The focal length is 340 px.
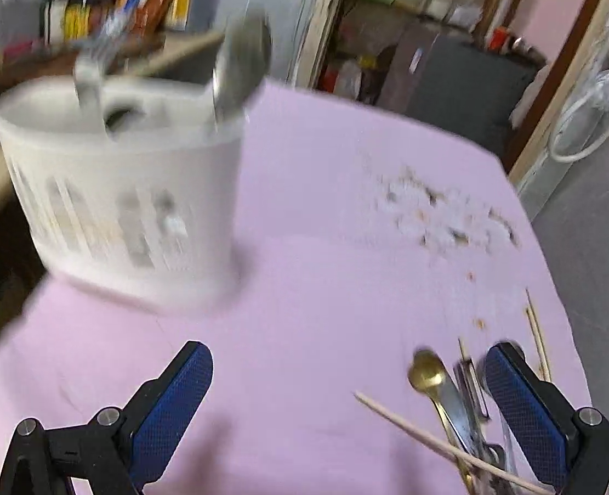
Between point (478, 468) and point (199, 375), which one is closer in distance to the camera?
point (199, 375)

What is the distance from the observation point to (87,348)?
7.16 inches

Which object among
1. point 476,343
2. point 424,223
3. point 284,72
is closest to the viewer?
point 476,343

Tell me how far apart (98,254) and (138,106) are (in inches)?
3.77

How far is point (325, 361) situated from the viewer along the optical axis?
0.699 feet

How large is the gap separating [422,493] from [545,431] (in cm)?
13.8

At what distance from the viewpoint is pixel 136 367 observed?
184 mm

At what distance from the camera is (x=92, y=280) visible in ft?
0.660

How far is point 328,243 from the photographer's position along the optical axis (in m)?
0.290

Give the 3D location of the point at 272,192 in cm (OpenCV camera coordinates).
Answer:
(-3.1, -5.3, 32.4)

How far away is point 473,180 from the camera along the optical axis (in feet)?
1.415

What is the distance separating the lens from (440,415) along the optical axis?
194 millimetres

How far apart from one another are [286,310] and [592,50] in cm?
101.8

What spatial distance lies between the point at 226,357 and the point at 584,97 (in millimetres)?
906

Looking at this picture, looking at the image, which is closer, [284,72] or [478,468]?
[478,468]

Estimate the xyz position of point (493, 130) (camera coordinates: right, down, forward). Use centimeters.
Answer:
(74.3, -47.6, 114.2)

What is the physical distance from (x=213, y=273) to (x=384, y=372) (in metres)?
0.130

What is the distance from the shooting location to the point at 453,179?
42.4 centimetres

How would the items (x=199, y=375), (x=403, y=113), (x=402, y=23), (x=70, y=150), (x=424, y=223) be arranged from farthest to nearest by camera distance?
(x=402, y=23) → (x=403, y=113) → (x=424, y=223) → (x=70, y=150) → (x=199, y=375)

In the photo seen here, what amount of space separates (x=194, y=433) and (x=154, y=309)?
8.9 centimetres

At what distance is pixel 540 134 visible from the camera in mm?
781

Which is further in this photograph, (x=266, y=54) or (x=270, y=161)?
(x=270, y=161)

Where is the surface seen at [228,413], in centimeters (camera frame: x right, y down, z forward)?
(-4.7, 9.5, 17.5)
